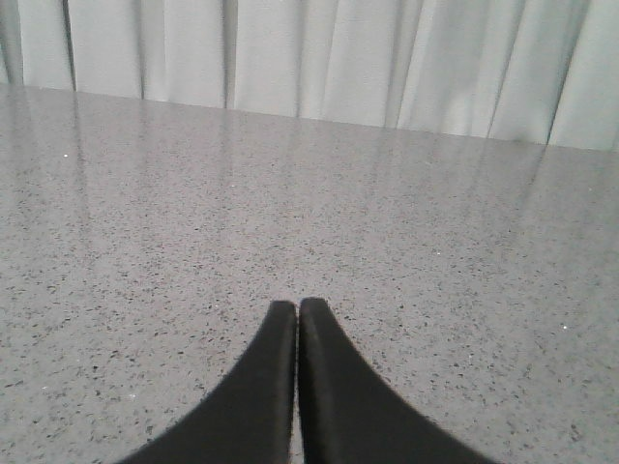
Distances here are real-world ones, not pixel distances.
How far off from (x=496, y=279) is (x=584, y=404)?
116mm

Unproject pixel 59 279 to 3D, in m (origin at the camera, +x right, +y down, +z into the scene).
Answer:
(-0.149, 0.044, 0.302)

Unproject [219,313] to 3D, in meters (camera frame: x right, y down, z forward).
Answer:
(-0.047, 0.062, 0.285)

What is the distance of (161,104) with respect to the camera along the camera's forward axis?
727 mm

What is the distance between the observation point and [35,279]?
300 millimetres

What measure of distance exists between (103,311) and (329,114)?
20.70 inches

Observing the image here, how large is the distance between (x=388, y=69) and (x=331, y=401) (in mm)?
685

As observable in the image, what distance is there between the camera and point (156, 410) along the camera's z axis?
0.720 feet

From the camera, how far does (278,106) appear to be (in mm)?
738

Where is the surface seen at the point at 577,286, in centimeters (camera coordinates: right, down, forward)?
(20.5, 5.6, 35.1)

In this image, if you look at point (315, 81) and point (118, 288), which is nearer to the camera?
point (118, 288)

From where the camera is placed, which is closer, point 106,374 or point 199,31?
point 106,374

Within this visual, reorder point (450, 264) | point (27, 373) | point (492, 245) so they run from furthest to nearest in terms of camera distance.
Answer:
1. point (492, 245)
2. point (450, 264)
3. point (27, 373)

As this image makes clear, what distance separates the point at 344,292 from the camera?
1.043 ft

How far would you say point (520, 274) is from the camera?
361 mm

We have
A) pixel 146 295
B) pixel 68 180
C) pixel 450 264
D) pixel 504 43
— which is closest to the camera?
pixel 146 295

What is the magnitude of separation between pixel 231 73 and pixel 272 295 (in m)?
0.501

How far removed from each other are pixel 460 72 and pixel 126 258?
0.568m

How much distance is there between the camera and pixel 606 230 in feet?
1.470

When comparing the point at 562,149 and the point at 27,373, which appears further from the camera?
the point at 562,149

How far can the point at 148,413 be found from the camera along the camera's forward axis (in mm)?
217

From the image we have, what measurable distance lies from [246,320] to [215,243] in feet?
0.311

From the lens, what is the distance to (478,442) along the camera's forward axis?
8.64 inches
